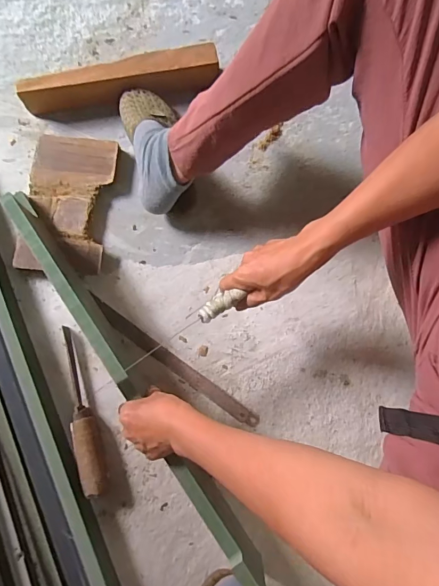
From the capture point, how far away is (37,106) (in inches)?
24.66

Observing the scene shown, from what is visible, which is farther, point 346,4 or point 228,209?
point 228,209

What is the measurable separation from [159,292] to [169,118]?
0.272 m

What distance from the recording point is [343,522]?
0.229 metres

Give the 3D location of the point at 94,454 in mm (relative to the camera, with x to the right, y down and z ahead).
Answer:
(-166, 215, 512)

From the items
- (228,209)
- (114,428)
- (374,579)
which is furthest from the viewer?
(228,209)

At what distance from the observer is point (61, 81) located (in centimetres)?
60.9

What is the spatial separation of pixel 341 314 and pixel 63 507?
0.473 m

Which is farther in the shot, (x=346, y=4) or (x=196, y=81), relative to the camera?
(x=196, y=81)

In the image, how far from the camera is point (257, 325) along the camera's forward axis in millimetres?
578

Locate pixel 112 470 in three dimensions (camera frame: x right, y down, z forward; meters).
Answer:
(-0.147, 0.243, 0.528)

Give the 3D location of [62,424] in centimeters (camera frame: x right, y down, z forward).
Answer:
(-22.1, 18.5, 54.4)

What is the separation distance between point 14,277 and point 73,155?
21.2 cm

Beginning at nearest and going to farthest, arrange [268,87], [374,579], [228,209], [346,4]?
[374,579], [346,4], [268,87], [228,209]

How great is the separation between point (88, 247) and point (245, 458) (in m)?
0.403

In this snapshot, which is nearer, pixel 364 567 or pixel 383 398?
pixel 364 567

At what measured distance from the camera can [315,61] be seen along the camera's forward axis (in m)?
0.382

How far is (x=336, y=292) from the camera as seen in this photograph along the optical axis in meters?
0.590

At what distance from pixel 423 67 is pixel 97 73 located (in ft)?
1.598

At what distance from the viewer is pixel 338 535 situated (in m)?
0.225

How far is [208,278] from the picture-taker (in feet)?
1.946

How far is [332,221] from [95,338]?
31.8 centimetres

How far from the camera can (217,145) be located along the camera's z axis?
481mm
